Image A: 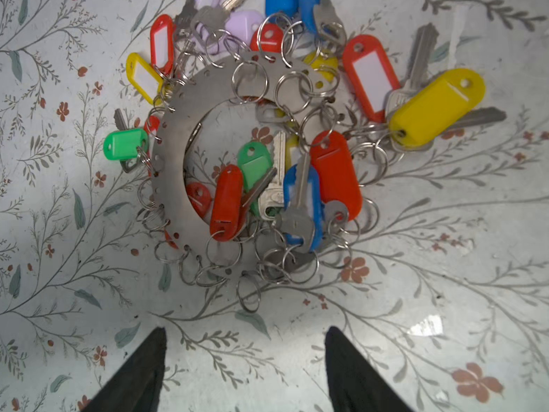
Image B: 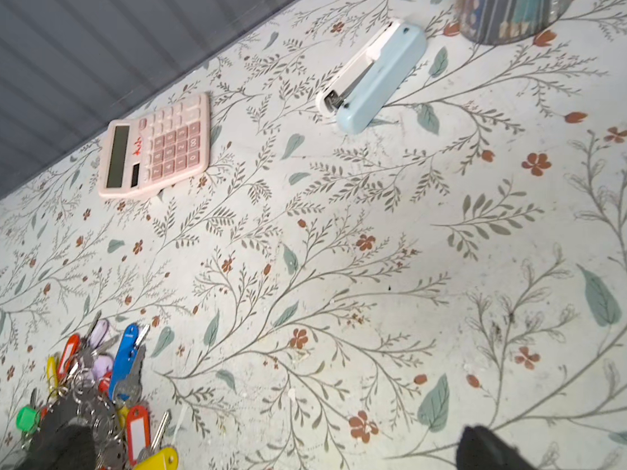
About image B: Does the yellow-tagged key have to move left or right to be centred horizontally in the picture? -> Right
